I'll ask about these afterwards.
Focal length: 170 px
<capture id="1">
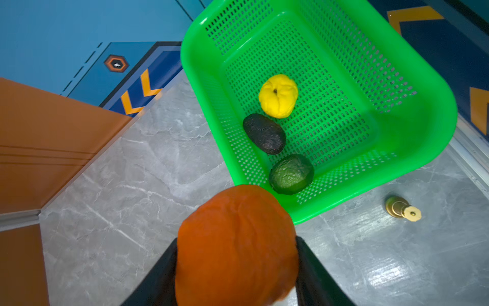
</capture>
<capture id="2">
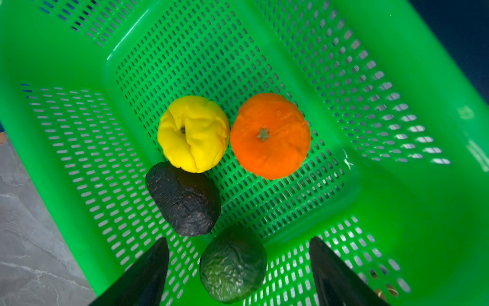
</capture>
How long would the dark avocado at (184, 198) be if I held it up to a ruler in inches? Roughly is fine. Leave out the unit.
3
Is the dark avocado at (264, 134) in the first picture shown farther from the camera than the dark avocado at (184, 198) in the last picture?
yes
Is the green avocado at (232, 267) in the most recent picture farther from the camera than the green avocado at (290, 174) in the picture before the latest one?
no
